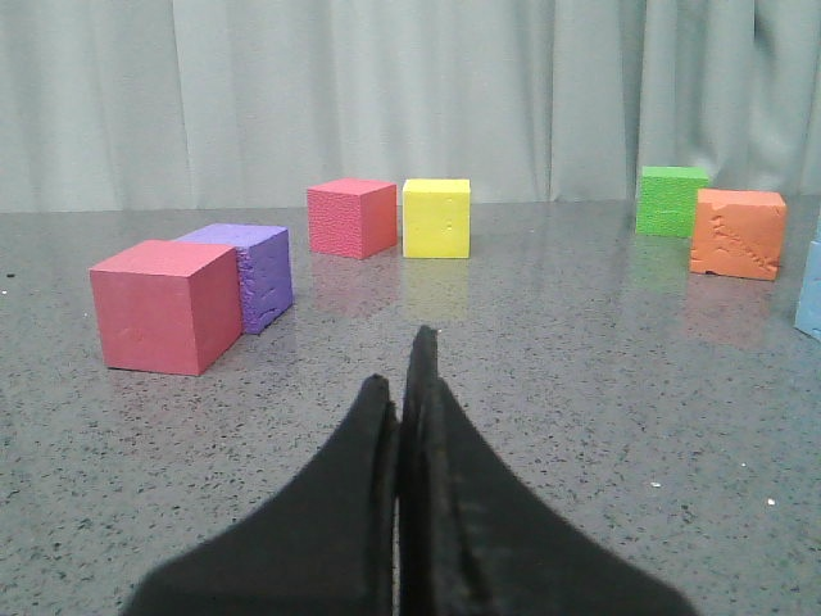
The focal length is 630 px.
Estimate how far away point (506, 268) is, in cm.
54.2
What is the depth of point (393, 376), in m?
0.358
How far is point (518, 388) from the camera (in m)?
0.344
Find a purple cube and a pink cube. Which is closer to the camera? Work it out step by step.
Purple cube: pixel (263, 259), depth ≈ 41.6 cm
Pink cube: pixel (352, 212), depth ≈ 55.8 cm
Compare the depths: 41.6 < 55.8
Closer: purple cube
